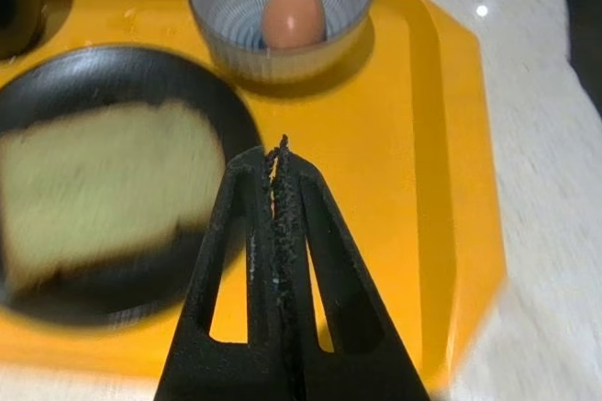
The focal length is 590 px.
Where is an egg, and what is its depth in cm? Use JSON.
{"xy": [294, 10], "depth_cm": 36.1}
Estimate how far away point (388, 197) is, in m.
0.343
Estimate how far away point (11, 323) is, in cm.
32.8
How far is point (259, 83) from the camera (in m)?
0.377
